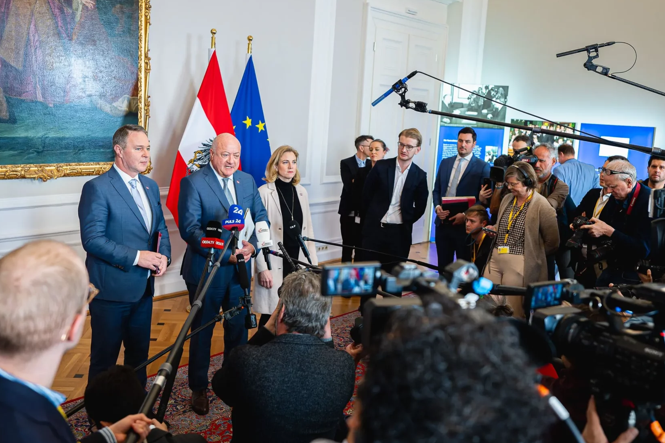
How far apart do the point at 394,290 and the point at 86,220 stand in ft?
6.85

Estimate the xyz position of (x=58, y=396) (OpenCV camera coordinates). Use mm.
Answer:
(-512, 327, 1089)

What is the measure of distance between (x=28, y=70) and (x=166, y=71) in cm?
117

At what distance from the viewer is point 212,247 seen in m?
2.39

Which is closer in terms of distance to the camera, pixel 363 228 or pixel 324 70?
pixel 363 228

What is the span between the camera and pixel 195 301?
6.75 ft

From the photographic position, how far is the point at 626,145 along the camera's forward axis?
2118 millimetres

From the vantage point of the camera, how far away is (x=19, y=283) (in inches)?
40.4

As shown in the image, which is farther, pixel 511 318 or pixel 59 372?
pixel 59 372

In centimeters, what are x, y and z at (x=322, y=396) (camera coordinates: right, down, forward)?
(-3, 48, 166)

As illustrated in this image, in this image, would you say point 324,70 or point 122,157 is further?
point 324,70

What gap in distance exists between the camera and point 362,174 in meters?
5.78

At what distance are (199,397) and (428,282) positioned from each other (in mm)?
2395

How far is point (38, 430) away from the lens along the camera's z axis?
3.25ft

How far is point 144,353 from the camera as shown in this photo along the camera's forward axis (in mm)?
3103

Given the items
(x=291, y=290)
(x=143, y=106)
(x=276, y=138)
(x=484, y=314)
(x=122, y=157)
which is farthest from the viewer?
(x=276, y=138)

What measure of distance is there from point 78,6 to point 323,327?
3.52 metres

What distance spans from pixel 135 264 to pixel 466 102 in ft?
21.1

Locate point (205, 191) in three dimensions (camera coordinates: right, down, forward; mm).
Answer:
(-711, -169, 3261)

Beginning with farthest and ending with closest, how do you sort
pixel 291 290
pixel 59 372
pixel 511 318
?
pixel 59 372
pixel 291 290
pixel 511 318

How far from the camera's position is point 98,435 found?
56.9 inches

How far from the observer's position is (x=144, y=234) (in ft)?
9.83

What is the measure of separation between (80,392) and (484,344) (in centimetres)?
306
